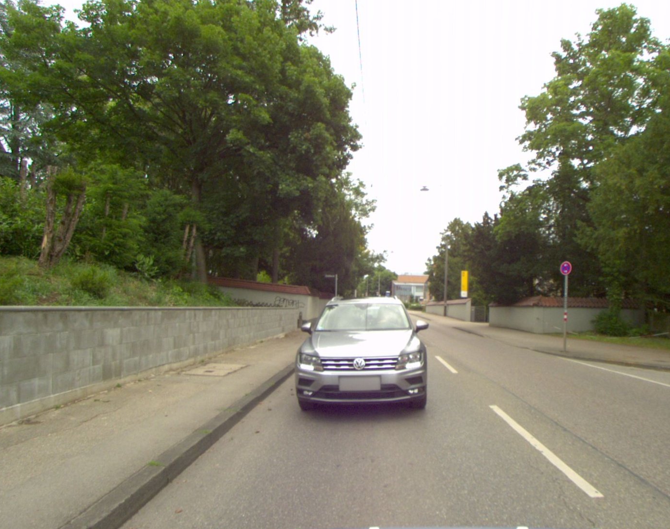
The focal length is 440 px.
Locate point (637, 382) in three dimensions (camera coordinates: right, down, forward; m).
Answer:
(6.73, 2.60, 8.90)

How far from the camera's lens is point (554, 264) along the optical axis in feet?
83.4

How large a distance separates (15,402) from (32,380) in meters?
0.30

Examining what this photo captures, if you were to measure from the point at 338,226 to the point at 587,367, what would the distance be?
18.1 meters

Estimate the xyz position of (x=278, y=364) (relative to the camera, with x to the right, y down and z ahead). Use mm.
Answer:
(-1338, 2502, 10811)

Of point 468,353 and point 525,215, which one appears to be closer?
point 468,353

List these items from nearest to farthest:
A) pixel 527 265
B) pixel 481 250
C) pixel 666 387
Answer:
pixel 666 387 → pixel 527 265 → pixel 481 250

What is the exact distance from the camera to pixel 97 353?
21.0 feet

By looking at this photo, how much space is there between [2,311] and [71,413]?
1901 millimetres

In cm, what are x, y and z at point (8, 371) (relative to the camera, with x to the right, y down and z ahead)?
(-344, 117, 493)

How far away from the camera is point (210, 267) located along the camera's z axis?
82.8ft

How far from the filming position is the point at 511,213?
24.2 meters

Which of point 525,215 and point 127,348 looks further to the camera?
point 525,215

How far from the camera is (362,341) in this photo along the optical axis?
21.1 feet

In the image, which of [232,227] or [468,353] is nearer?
[468,353]

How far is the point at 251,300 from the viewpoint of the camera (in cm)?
2429

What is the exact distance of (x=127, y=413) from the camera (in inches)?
234

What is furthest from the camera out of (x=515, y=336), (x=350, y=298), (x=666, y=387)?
(x=350, y=298)

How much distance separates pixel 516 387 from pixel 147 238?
11.1 meters

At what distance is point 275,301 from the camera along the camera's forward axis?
24.4 metres

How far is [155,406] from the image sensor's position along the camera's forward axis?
21.2ft

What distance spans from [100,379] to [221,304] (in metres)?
10.7

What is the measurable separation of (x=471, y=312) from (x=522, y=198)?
1864cm
